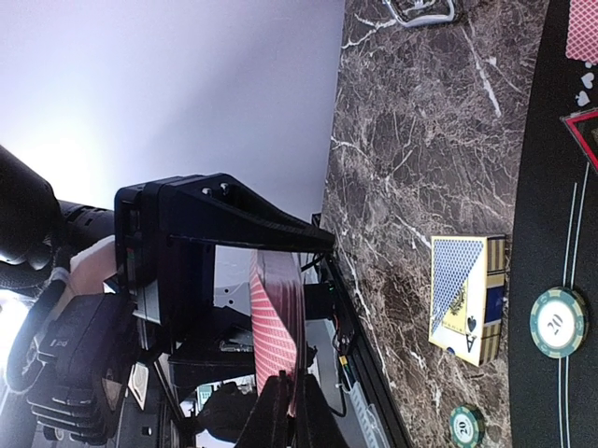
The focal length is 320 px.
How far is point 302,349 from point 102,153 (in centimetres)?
59.2

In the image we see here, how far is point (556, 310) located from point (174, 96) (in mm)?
583

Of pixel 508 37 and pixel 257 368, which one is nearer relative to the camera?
pixel 257 368

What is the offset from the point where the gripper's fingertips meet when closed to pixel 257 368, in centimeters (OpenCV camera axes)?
(-1.4, 1.0, 3.4)

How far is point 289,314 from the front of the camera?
107 mm

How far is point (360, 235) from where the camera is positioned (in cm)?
44.1

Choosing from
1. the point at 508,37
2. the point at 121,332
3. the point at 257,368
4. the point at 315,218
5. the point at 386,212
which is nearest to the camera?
the point at 121,332

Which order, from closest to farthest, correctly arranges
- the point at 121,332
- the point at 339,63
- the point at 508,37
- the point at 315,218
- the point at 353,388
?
the point at 121,332 → the point at 508,37 → the point at 353,388 → the point at 339,63 → the point at 315,218

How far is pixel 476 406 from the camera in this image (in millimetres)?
196

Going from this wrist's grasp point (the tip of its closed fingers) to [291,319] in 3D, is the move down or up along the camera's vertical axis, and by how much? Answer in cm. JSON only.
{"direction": "up", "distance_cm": 2.0}

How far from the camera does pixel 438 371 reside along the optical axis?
9.90 inches

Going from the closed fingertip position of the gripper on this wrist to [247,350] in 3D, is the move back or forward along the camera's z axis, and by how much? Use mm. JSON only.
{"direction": "forward", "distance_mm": 79}

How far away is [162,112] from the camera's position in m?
0.518

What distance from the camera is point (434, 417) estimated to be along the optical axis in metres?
0.247

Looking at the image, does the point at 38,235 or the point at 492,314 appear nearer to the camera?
the point at 38,235

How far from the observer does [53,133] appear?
0.489 m

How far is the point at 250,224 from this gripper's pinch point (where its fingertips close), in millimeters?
68

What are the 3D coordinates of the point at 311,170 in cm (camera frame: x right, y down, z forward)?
(4.2, -10.6, 62.3)

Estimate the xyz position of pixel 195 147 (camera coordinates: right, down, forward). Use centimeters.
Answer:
(-17.5, -14.1, 56.4)

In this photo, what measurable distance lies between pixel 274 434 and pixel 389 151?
33.5cm

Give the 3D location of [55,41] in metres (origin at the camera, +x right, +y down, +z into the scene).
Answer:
(-0.425, -0.331, 0.405)

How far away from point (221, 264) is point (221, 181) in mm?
567

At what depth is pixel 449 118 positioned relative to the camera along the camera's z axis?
0.235m

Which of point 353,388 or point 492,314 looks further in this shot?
point 353,388

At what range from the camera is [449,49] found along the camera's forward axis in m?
0.219

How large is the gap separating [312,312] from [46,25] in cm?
70.3

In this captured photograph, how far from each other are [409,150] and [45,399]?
33.2 cm
